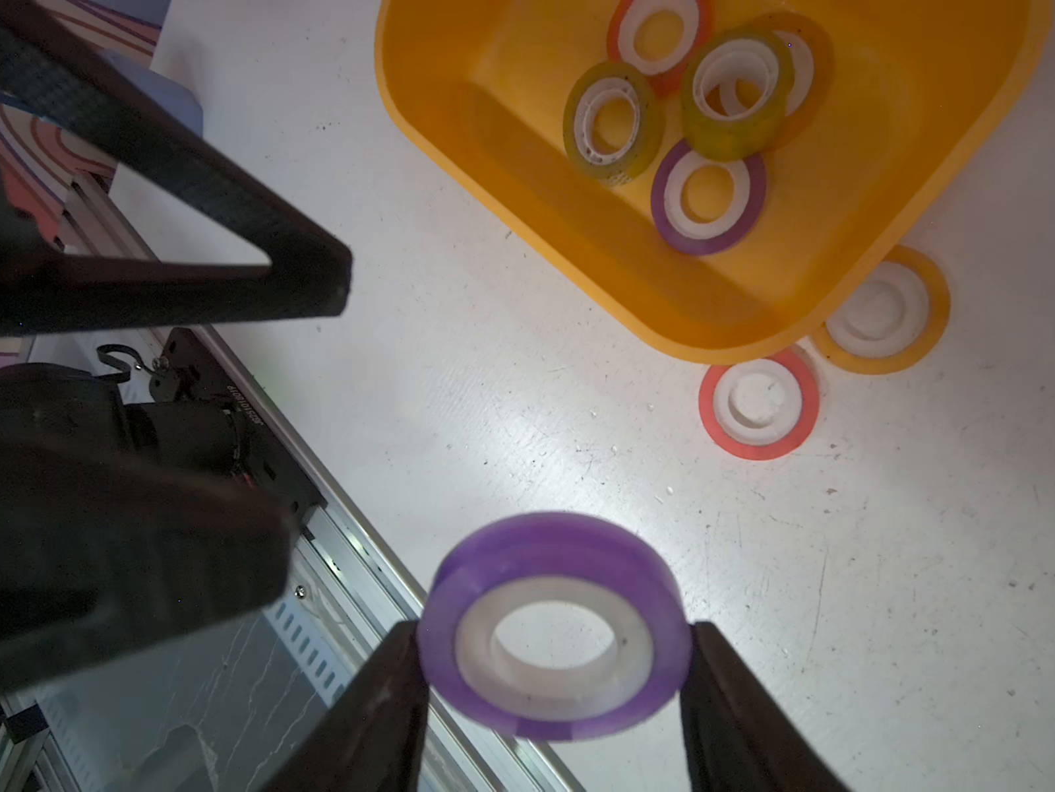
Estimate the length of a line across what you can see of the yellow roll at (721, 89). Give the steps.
Physical size ~ 4.7 cm
Endpoints: (684, 80), (785, 106)
Size in pixels = sqrt((785 - 684)**2 + (106 - 80)**2) = 104 px
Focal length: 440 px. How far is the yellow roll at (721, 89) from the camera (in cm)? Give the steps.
Distance from the camera = focal length * physical size / size in pixels = 440 * 4.7 / 104 = 19.9 cm
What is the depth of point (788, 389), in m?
0.215
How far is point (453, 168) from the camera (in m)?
0.207
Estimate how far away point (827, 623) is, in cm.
21.9
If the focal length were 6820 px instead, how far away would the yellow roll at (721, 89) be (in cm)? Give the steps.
Distance from the camera = focal length * physical size / size in pixels = 6820 * 4.7 / 104 = 308.2 cm
